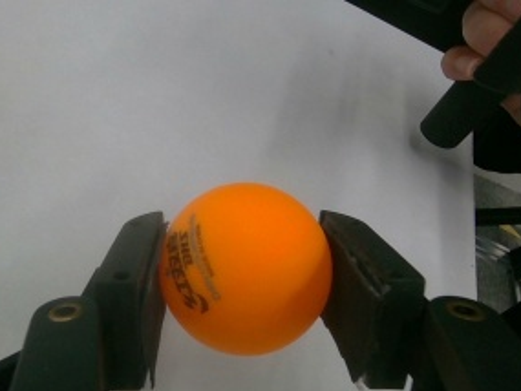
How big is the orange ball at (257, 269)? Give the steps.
Actual size: about 3.4 cm
Opposite edges: (159, 269), (331, 269)
Apparent size = 331 - 159 = 172 px
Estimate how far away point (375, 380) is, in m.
0.070
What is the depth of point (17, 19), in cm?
20.5
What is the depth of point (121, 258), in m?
0.075
